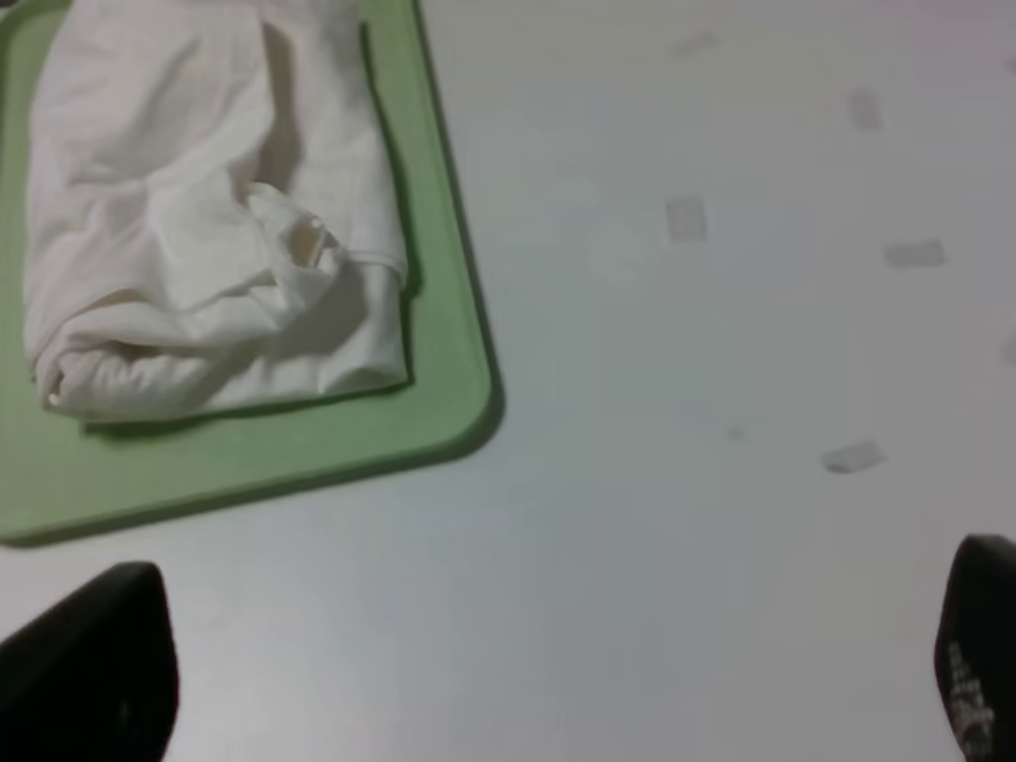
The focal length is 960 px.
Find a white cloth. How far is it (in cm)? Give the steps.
Position in the image: (216, 254)
Edges: (29, 210), (396, 210)
Size in the image = 396 - 29 = 367 px
True size ~ 17.8 cm
Distance = focal length * true size / size in the image = 960 * 17.8 / 367 = 46.6 cm
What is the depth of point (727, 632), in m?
0.405
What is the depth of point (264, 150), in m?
0.494
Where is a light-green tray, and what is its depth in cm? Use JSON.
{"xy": [72, 477], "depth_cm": 44.9}
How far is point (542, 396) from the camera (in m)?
0.462
